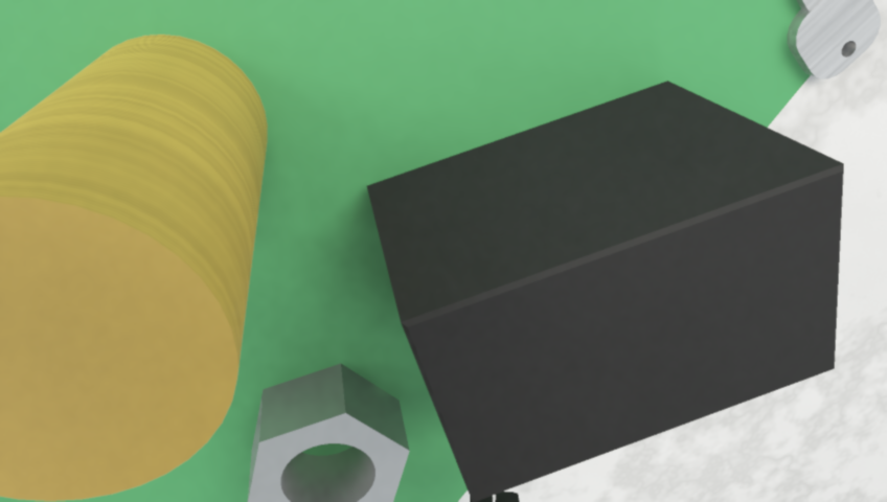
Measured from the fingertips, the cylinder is 13 cm away.
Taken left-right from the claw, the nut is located 4 cm left.
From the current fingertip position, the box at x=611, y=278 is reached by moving 2 cm right, 7 cm up and 4 cm back.
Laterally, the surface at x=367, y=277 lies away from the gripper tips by 3 cm left.
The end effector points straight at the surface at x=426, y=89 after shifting 2 cm left and 10 cm up.
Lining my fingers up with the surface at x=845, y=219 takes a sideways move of 10 cm right.
